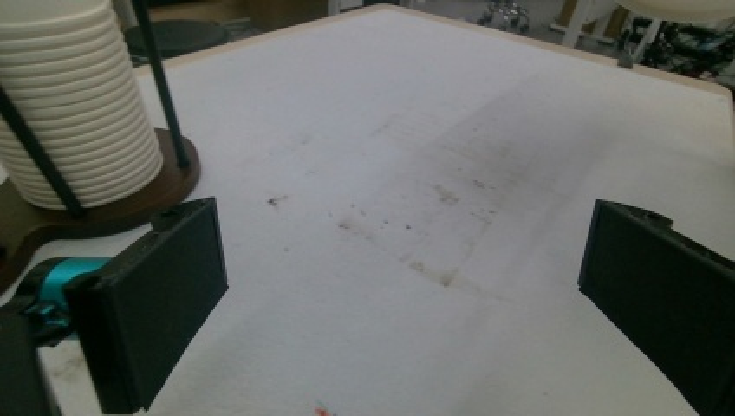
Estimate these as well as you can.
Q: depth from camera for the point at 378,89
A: 387 mm.
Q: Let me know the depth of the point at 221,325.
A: 173 mm.
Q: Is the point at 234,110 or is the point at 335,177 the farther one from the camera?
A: The point at 234,110.
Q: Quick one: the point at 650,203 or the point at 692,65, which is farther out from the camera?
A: The point at 692,65.
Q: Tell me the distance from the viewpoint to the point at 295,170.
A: 270 mm.
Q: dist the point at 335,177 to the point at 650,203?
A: 230 mm.
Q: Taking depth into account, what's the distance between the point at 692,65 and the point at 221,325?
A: 3248 mm.
